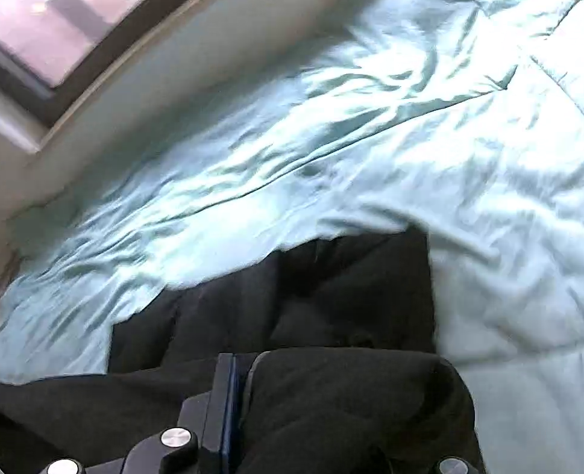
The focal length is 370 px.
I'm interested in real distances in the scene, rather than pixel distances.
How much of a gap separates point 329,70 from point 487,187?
39.1 cm

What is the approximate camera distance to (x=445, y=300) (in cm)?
34.7

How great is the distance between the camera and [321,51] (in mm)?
679

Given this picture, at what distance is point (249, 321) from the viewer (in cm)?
39.7

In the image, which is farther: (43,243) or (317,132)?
(43,243)

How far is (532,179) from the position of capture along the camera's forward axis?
32.3 cm

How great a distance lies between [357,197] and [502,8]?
15.22 inches

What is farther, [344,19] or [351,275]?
[344,19]

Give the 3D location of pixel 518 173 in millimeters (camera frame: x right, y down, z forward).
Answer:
(242, -72, 338)

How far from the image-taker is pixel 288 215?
523 mm

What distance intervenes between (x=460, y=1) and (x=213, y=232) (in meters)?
0.609

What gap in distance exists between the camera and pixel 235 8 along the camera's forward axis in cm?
69.5

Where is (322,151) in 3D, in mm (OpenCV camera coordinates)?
(47, -127, 540)

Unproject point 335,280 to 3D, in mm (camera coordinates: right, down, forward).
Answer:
(47, 46, 391)

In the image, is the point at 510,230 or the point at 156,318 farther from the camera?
the point at 156,318

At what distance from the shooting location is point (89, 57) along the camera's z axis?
0.852 m

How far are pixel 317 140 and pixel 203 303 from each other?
297 mm

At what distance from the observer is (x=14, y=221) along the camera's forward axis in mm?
1083

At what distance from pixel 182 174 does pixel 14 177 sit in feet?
2.323

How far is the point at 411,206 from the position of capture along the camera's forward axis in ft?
1.395

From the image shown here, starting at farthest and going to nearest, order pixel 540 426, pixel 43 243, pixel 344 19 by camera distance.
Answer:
pixel 43 243 > pixel 344 19 > pixel 540 426

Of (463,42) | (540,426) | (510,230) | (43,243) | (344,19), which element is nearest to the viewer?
(540,426)

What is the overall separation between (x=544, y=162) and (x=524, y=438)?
0.267 m
